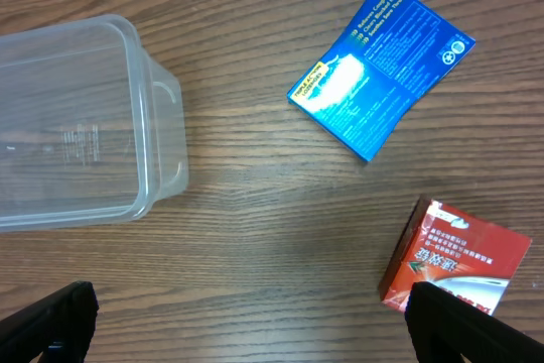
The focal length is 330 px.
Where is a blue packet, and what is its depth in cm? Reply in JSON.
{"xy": [382, 70], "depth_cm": 23.6}
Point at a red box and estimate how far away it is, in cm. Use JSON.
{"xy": [456, 267], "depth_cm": 22.9}
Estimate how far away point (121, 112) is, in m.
0.313
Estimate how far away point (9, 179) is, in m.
0.343
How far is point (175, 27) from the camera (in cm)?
30.1
